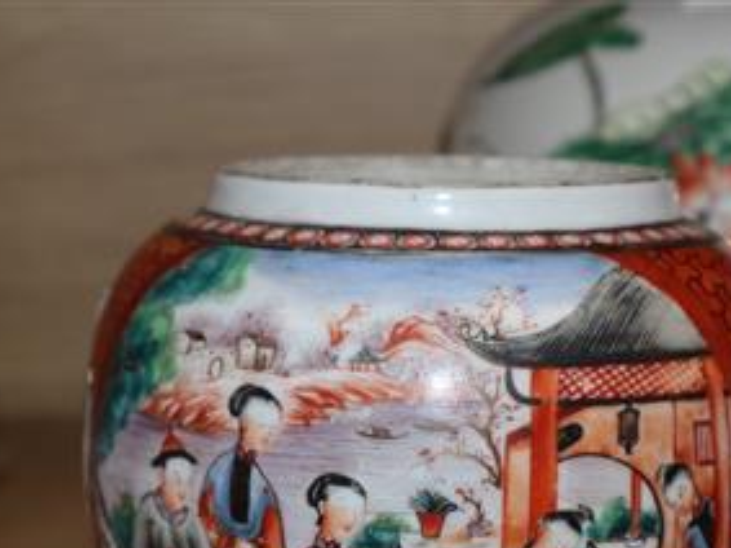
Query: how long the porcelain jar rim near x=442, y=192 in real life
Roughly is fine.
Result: 4 inches end to end.
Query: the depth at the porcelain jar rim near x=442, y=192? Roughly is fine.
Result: 25 inches, roughly.
